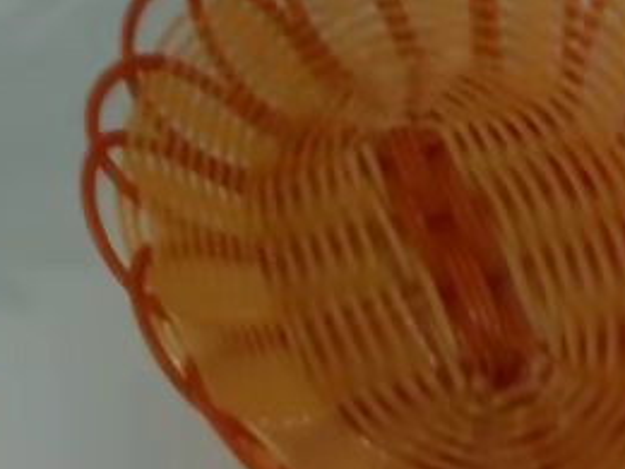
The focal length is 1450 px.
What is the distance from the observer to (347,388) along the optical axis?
11.80 inches

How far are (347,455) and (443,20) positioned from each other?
4.51 inches

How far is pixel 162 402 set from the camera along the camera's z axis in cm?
33.6

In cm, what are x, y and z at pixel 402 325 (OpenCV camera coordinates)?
(1.9, 1.9, 30.7)

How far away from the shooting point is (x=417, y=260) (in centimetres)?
31.4

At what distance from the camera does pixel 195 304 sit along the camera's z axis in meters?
0.30

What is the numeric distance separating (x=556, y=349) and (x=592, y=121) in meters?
0.06

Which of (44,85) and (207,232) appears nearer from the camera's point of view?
(207,232)

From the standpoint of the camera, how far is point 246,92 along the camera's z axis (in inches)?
13.51

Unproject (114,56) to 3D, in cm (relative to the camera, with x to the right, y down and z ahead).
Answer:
(-5.7, -5.1, 42.2)

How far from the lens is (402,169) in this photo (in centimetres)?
32.7

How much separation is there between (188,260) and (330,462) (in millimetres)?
55

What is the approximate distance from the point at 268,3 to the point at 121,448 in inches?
4.38

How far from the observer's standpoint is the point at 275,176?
0.34 m

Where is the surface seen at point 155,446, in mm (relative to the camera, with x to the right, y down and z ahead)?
(-36, 48, 328)

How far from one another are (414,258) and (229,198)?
46mm

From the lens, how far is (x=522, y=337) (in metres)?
0.30

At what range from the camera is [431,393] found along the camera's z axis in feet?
0.97

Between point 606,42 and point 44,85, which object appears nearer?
point 606,42

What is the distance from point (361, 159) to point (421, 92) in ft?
0.08

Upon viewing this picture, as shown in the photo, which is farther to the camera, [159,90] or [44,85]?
[44,85]
